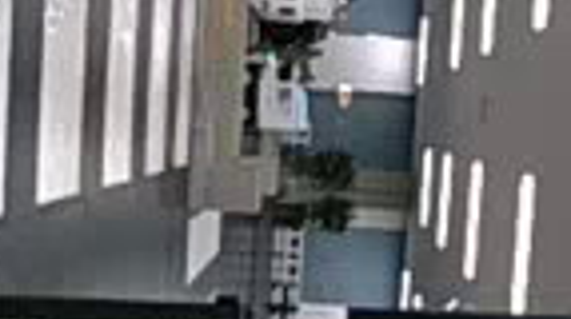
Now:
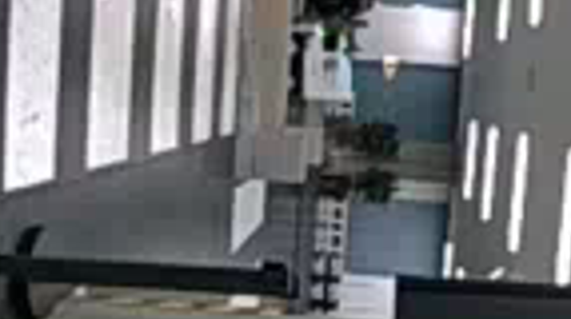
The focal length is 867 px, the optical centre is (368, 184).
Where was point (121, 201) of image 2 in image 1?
[73, 235]
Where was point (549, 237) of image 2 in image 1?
[504, 264]
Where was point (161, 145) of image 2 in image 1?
[114, 178]
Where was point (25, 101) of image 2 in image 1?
out of view
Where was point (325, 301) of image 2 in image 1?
out of view
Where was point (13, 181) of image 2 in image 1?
out of view
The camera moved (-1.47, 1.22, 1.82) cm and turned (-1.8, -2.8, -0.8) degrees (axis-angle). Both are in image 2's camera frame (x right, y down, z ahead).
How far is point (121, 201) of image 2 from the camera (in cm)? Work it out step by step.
In image 1: (73, 235)
Lens distortion: small
Without the rotation = (73, 235) rotated by (1.8, 2.8, 0.8) degrees = (119, 203)
Disparity in x = 119 - 121 = -2 px, too small to triangulate
Depth by eye: about 386.3 cm
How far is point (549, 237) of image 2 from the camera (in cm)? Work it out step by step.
In image 1: (504, 264)
Lens distortion: small
Without the rotation = (504, 264) rotated by (1.8, 2.8, 0.8) degrees = (546, 239)
Disparity in x = 546 - 549 = -3 px, too small to triangulate
Depth by eye: about 741.7 cm
